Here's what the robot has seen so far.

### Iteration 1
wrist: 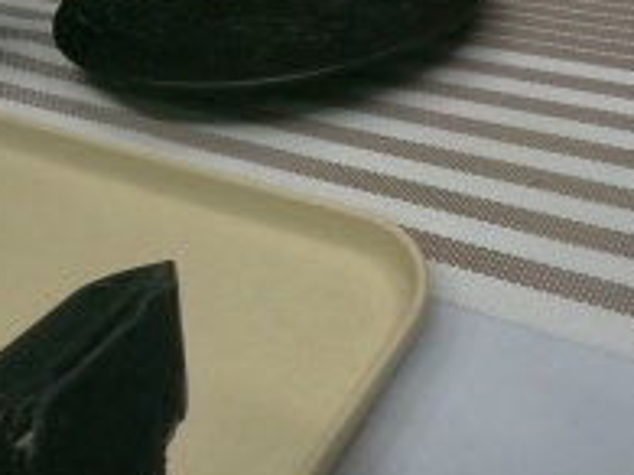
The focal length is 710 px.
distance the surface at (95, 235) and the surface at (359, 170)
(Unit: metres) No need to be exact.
0.09m

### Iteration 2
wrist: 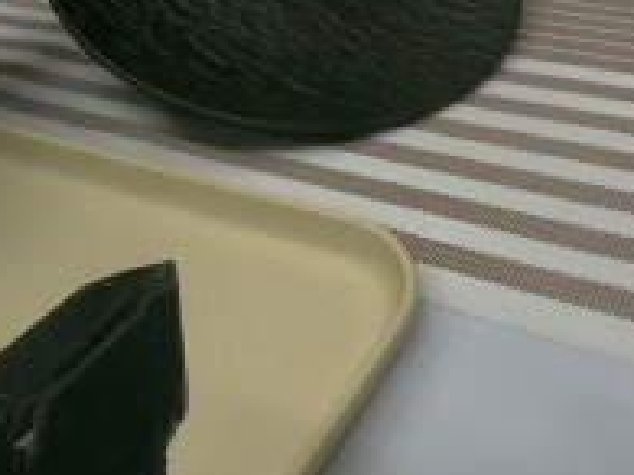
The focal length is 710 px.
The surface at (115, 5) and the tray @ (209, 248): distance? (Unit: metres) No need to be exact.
0.14m
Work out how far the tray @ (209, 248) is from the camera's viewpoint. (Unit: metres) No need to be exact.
0.24m
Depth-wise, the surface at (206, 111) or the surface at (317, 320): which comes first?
the surface at (317, 320)
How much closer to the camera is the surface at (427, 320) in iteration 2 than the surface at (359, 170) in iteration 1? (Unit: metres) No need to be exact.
0.06m
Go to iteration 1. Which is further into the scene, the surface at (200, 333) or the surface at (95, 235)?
the surface at (95, 235)
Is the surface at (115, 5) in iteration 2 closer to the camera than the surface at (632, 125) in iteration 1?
no
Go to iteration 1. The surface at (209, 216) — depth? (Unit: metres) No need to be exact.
0.24m
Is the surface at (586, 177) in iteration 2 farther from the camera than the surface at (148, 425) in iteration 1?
yes
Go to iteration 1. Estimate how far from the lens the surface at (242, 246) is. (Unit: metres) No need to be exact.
0.23m
